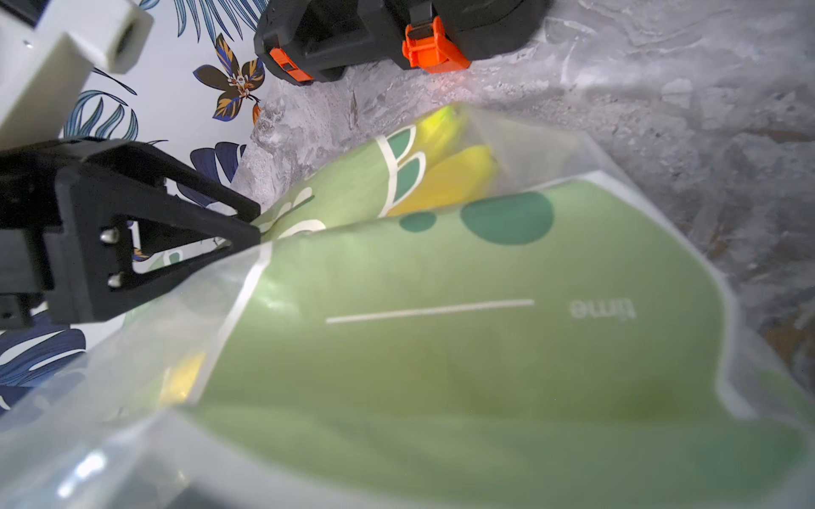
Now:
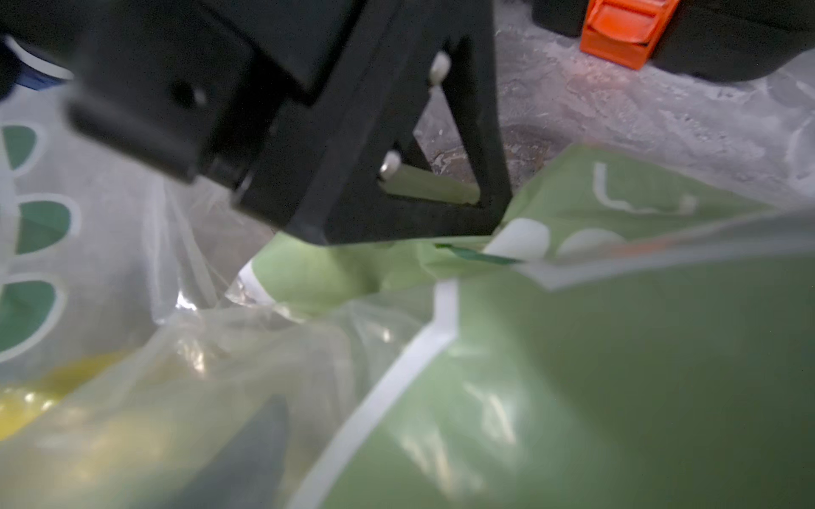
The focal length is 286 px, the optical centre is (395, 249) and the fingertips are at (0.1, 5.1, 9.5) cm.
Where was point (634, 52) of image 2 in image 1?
[451, 64]
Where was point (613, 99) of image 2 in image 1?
[457, 95]
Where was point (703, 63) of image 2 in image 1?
[497, 47]
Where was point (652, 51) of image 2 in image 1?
[463, 57]
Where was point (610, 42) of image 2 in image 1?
[434, 67]
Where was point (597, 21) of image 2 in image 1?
[419, 61]
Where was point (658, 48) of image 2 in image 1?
[464, 55]
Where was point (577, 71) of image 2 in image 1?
[436, 87]
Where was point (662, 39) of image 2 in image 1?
[461, 50]
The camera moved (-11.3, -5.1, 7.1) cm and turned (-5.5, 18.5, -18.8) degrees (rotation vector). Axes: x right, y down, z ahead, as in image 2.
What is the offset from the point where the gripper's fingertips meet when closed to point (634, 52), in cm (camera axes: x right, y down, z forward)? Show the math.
Same point in image 1: (451, 64)
Lens distortion: small
Corrected for the turn = (451, 64) rotated by (5.5, -18.5, 18.8) degrees = (422, 47)
Disparity in x = 422 - 634 = -212 px
Pixels from centre = 422 - 395 = 27 px
Depth = (focal length * move right - pixels from centre * move ahead) / disparity = (286 * (-11.3) - 27 * 7.1) / (-212) = (-3231.8 - 191.7) / (-212) = -3423.5 / (-212) = 16.1 cm
Right of the camera: about 13.6 cm
Down from the camera: about -10.3 cm
From the fingertips = (right, down, depth) - fingertips = (13.6, -10.3, 16.1) - (0.1, 5.1, 9.5) = (13.5, -15.4, 6.6) cm
Would the fingertips close on that exact spot? no
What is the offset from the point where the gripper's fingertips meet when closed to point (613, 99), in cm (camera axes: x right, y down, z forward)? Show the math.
Same point in image 1: (457, 95)
Lens distortion: small
Corrected for the turn = (457, 95) rotated by (5.5, -18.5, 18.8) degrees = (417, 80)
Disparity in x = 417 - 613 = -196 px
Pixels from centre = 417 - 395 = 22 px
Depth = (focal length * move right - pixels from centre * move ahead) / disparity = (286 * (-11.3) - 22 * 7.1) / (-196) = (-3231.8 - 156.2) / (-196) = -3388 / (-196) = 17.3 cm
Right of the camera: about 13.3 cm
Down from the camera: about -8.5 cm
From the fingertips = (right, down, depth) - fingertips = (13.3, -8.5, 17.3) - (0.1, 5.1, 9.5) = (13.2, -13.6, 7.8) cm
Would the fingertips close on that exact spot? no
